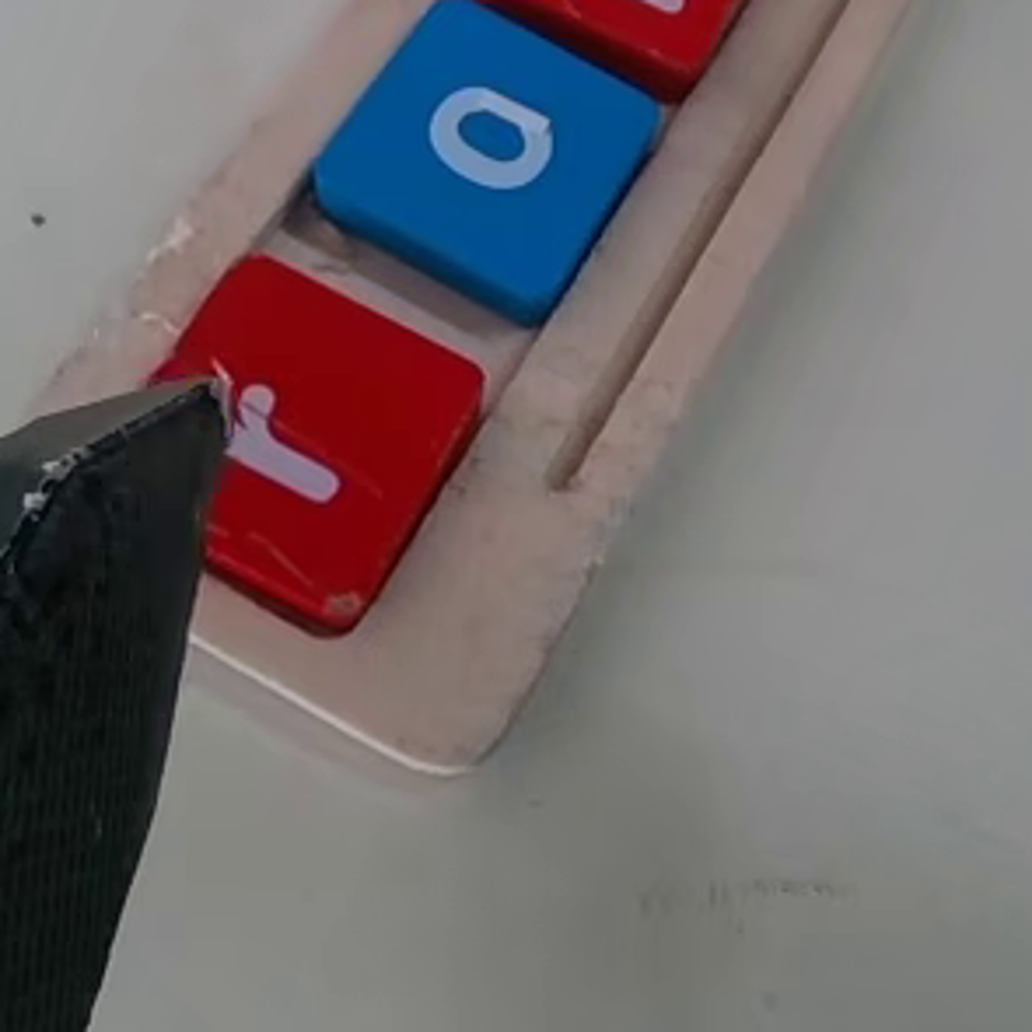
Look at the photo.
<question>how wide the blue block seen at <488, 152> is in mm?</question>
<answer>Approximately 32 mm</answer>
